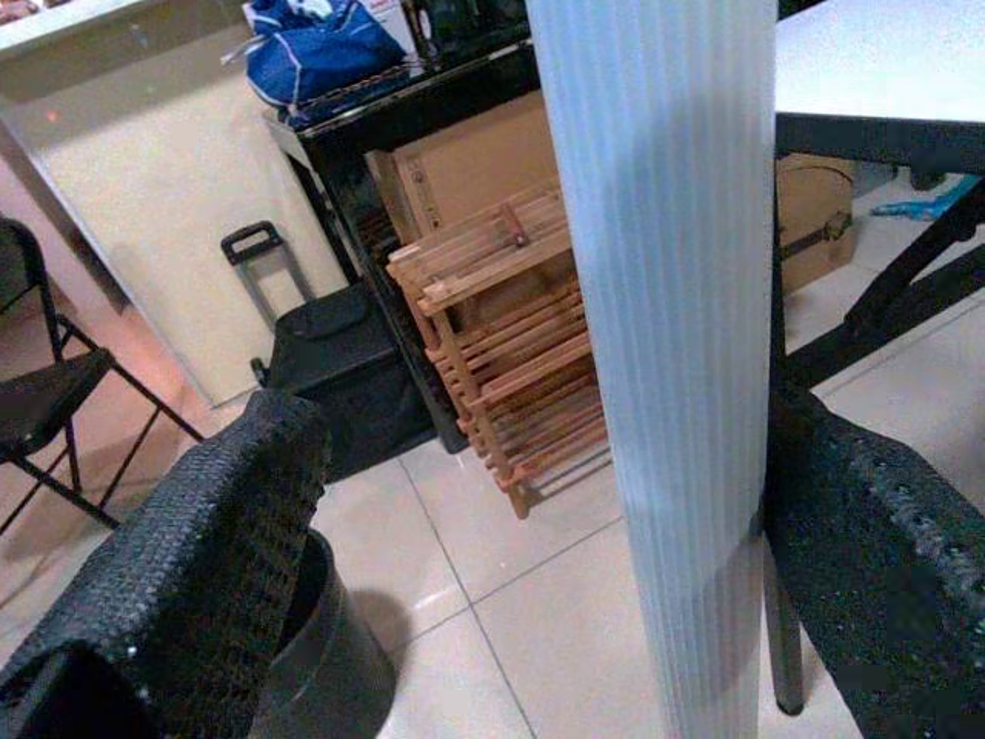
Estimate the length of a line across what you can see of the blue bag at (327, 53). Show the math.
True span ≈ 30.7 cm
Opposite edges: (247, 53), (404, 53)
Apparent span = 404 - 247 = 157 px
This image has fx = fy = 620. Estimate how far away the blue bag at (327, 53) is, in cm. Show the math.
Depth = focal length * true span / apparent span = 620 * 30.7 / 157 = 121.2 cm
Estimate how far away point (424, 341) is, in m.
1.110
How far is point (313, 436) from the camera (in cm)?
8.9
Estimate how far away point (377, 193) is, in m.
1.036
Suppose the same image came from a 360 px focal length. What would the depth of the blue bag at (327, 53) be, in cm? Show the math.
Depth = focal length * true span / apparent span = 360 * 30.7 / 157 = 70.4 cm
